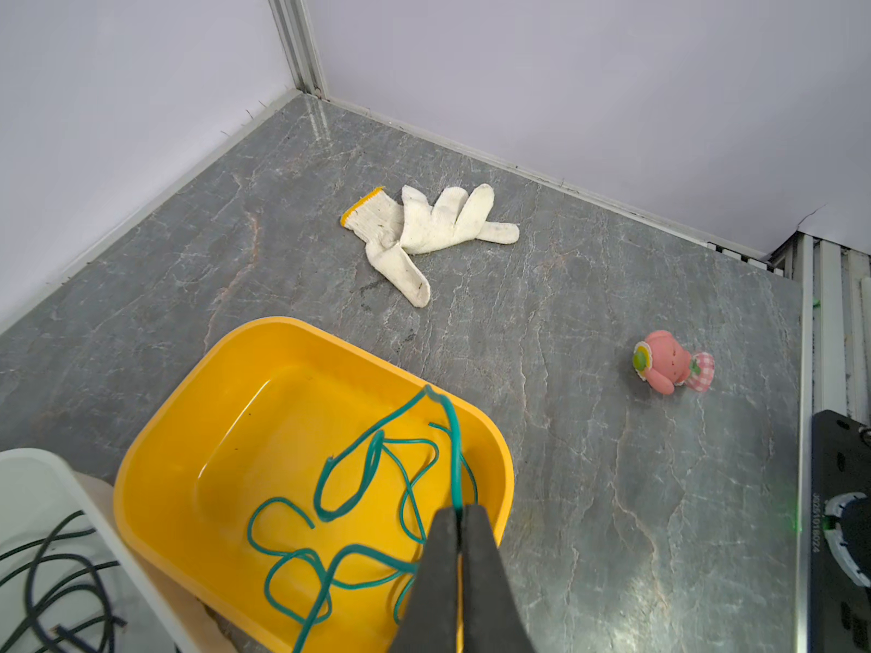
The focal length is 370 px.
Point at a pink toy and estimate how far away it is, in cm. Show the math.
Pixel: (664, 365)
Edge pixels: (658, 391), (682, 347)
Apparent span = √((682 - 658)² + (391 - 347)²) = 50 px
True span ≈ 4.1 cm
Distance from the camera = focal length · true span / apparent span = 370 · 4.1 / 50 = 30.3 cm
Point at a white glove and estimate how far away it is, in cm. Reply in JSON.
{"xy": [454, 223], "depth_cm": 41.4}
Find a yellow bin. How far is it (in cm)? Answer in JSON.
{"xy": [283, 393], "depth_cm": 33.0}
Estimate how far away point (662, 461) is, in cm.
31.3
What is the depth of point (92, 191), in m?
0.41
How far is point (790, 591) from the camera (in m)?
0.27
